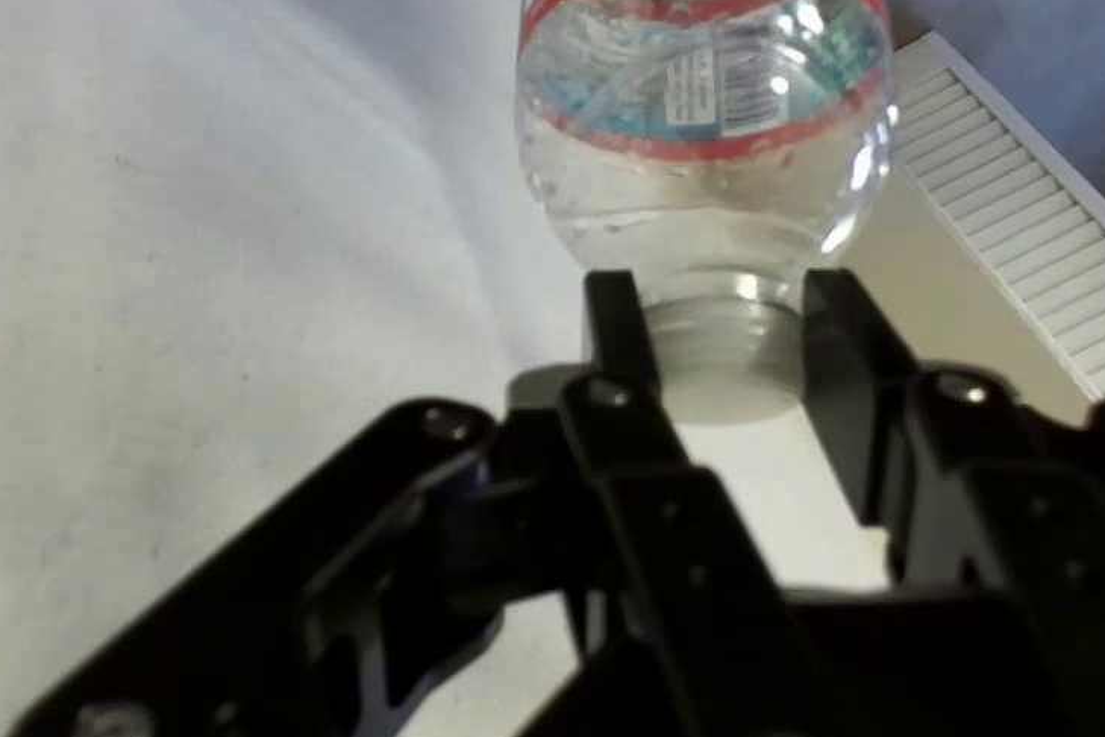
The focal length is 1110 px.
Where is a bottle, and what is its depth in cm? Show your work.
Pixel: (704, 29)
Edges: (520, 39), (890, 39)
Apparent span = 890 - 520 = 370 px
Real span ~ 6.1 cm
Depth = focal length * real span / apparent span = 1110 * 6.1 / 370 = 18.3 cm
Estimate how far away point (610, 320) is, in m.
0.149
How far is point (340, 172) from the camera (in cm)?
51.2
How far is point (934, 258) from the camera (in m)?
1.237
